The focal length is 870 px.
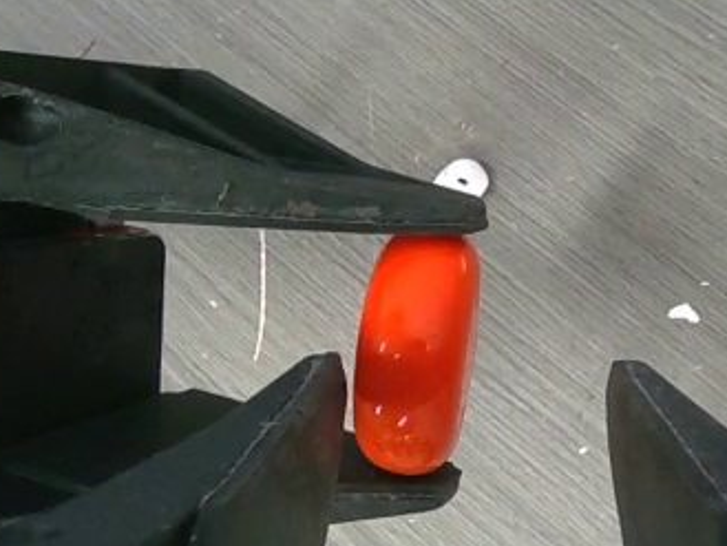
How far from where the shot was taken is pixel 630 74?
0.296 m

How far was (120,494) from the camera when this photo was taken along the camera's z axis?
9.2cm

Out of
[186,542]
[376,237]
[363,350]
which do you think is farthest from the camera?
[376,237]

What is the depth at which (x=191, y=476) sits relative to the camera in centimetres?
9.6

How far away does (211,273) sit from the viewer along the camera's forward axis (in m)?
0.384

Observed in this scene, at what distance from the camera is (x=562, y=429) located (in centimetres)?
31.6

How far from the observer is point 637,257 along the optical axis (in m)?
0.299

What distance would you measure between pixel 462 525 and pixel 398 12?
201mm

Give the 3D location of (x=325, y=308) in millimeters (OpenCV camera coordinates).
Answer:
(-14, 14, 359)

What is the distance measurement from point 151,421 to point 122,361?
1.7 cm

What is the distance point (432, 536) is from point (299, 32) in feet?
0.684

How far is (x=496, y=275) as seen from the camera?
0.324m

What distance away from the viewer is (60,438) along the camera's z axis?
0.184 m

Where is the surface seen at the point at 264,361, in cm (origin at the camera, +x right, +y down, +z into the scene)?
(-4.0, 3.7, 37.5)

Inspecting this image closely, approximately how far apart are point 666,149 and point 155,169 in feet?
0.664

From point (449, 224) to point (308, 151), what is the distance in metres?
0.039

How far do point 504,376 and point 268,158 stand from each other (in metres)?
0.179

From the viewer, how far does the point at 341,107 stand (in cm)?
35.0

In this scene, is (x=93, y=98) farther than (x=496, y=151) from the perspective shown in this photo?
No

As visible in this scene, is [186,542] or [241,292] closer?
[186,542]

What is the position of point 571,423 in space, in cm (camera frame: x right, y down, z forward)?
(7.7, 5.6, 31.4)

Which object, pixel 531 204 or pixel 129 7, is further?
pixel 129 7

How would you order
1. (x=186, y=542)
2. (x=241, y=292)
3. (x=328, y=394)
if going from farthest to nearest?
(x=241, y=292) → (x=328, y=394) → (x=186, y=542)
